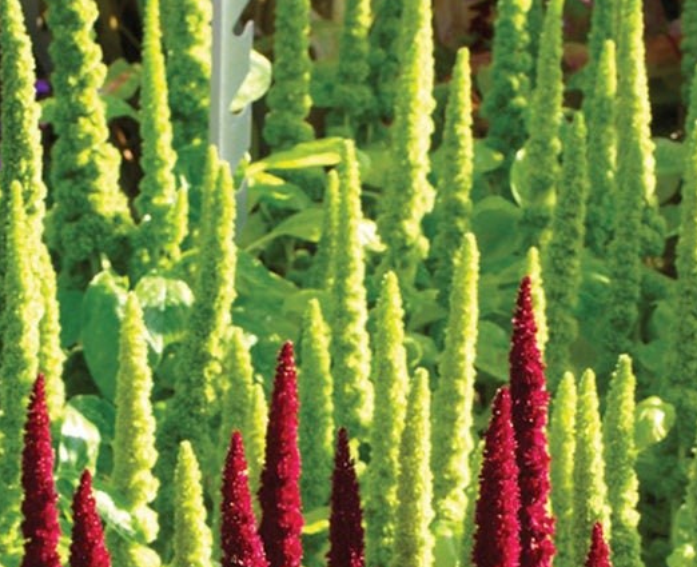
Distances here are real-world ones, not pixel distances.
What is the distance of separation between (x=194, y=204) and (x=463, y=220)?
1.65ft

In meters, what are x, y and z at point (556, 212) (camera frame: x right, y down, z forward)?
(0.29, -0.10, 4.62)

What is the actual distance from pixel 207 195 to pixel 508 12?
194 centimetres

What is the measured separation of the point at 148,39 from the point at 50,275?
3.41ft

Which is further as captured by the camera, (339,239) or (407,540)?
(339,239)

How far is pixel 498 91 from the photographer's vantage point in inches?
227

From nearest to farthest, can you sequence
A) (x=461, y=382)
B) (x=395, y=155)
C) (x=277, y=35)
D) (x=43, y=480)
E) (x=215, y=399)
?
(x=43, y=480) < (x=461, y=382) < (x=215, y=399) < (x=395, y=155) < (x=277, y=35)

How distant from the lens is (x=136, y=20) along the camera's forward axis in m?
8.12

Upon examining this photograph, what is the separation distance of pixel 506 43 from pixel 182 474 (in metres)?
3.06

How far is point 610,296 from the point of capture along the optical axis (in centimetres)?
472

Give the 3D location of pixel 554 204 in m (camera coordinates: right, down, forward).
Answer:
(0.31, -0.12, 4.93)

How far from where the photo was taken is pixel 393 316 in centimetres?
329

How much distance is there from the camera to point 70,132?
15.0ft

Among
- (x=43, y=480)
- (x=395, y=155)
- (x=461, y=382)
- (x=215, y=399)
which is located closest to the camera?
(x=43, y=480)

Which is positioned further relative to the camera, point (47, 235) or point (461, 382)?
point (47, 235)

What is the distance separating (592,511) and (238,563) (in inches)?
24.1

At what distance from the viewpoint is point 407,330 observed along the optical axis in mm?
4906

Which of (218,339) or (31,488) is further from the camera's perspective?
(218,339)

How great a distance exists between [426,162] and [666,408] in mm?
722

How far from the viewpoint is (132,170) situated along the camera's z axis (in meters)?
7.50

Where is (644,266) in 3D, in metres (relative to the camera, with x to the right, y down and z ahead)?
(0.44, -0.03, 4.96)

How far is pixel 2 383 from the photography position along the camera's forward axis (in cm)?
339

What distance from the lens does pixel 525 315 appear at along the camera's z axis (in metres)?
2.79
